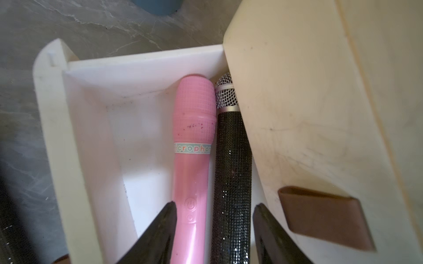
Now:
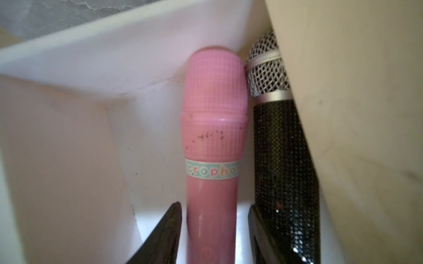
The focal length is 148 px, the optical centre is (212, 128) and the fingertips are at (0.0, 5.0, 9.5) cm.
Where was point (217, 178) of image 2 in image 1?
[197, 152]
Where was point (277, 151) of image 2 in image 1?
[231, 140]
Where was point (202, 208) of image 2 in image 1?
[186, 172]
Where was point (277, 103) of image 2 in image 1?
[233, 112]
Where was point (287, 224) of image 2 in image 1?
[237, 183]
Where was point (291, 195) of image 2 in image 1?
[239, 165]
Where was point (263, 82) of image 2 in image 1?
[224, 100]
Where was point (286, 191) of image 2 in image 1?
[236, 163]
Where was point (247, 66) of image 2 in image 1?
[216, 89]
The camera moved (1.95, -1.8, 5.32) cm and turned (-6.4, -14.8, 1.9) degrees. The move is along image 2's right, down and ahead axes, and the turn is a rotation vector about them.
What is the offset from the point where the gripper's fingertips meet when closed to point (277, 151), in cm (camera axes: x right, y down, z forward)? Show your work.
Same point in image 1: (231, 140)
Lens distortion: small
Corrected for the turn = (231, 140) rotated by (6.4, 14.8, -1.9) degrees = (272, 122)
Shift in y = 122 - 151 = -29 px
Pixels from centre = 122 - 128 = -6 px
Depth = (focal length * move down - pixels from centre * move ahead) / shift = (148 * (-1.8) - (-6) * 5.32) / (-29) = (-266.4 - (-31.92)) / (-29) = -234.48 / (-29) = 8.1 cm
Right of the camera = (x - centre x) * depth / focal length = (277 - 212) * 8.1 / 148 = 3.6 cm
Down from the camera = (y - centre y) * depth / focal length = (151 - 128) * 8.1 / 148 = 1.3 cm
From the fingertips = (right, down, depth) - fingertips = (3.6, 1.3, 8.1) - (0.0, 5.0, 9.5) = (3.6, -3.7, -1.4) cm
Between the fingers? no
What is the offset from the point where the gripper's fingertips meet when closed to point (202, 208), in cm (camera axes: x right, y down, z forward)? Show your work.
Same point in image 1: (186, 172)
Lens distortion: small
Corrected for the turn = (186, 172) rotated by (6.4, 14.8, -1.9) degrees = (226, 154)
Shift in y = 154 - 208 = -54 px
Pixels from centre = 154 - 128 = 26 px
Depth = (focal length * move down - pixels from centre * move ahead) / shift = (148 * (-1.8) - 26 * 5.32) / (-54) = (-266.4 - 138.32) / (-54) = -404.72 / (-54) = 7.5 cm
Right of the camera ~ -0.5 cm
Down from the camera ~ 3.8 cm
From the fingertips = (right, down, depth) - fingertips = (-0.5, 3.8, 7.5) - (0.0, 5.0, 9.5) = (-0.5, -1.2, -2.0) cm
Between the fingers? no
